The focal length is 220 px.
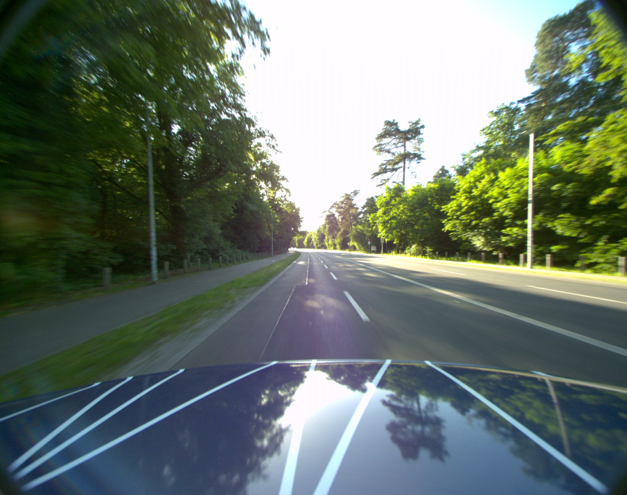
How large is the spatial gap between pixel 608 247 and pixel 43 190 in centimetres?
2512

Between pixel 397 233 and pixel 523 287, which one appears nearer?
pixel 523 287

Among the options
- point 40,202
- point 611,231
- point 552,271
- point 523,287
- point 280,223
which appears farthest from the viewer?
point 280,223

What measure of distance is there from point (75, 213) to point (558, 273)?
2197cm

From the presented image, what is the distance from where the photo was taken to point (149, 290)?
893 centimetres

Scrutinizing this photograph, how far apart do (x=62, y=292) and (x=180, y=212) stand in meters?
8.50

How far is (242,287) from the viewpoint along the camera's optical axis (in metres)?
9.20

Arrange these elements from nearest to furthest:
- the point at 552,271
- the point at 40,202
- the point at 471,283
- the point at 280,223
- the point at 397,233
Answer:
the point at 40,202 < the point at 471,283 < the point at 552,271 < the point at 397,233 < the point at 280,223

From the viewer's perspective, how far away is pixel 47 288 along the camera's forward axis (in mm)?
6302

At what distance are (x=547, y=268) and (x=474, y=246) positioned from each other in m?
6.77

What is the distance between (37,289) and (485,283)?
15011 millimetres

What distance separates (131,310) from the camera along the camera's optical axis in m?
6.11

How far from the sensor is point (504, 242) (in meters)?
16.7

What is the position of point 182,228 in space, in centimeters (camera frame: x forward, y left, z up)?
(1367, 821, 134)

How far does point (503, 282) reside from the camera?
9.20 metres

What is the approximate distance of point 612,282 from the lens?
29.6 ft

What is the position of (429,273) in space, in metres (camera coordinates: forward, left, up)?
(12.30, -6.40, -1.29)

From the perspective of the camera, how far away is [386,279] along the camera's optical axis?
10.8 metres

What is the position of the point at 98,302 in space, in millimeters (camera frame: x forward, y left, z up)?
(7009, 6889, -1688)

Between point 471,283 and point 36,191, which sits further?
point 471,283

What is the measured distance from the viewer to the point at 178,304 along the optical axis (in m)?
6.78

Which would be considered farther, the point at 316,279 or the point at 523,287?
the point at 316,279

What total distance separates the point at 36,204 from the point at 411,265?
19.0m
